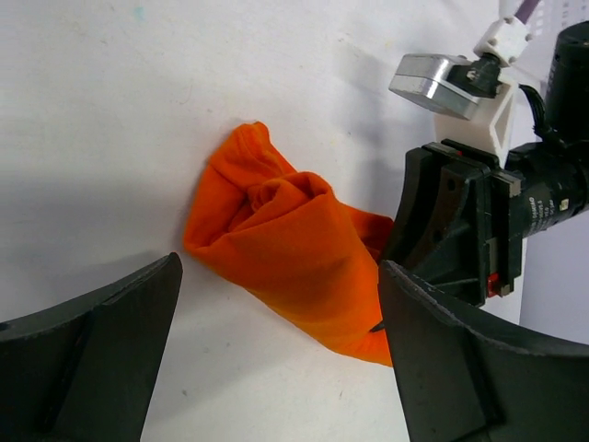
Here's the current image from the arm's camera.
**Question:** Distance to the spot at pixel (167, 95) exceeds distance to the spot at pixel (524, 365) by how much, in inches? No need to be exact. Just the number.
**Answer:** 5

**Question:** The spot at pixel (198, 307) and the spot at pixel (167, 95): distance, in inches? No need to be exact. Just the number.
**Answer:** 4

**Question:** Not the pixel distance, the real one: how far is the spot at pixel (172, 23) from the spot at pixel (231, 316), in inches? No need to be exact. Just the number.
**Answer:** 6

